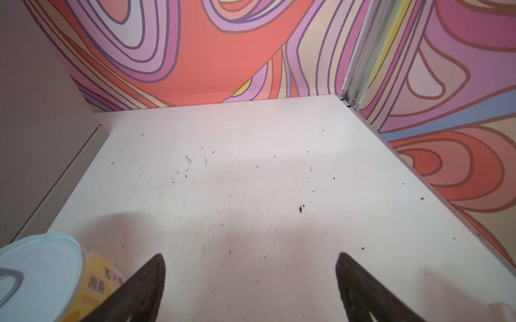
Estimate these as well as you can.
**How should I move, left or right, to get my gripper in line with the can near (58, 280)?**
Left.

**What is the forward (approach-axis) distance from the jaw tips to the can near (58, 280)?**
Around 0.6 cm.

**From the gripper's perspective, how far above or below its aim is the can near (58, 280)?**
2.2 cm down.

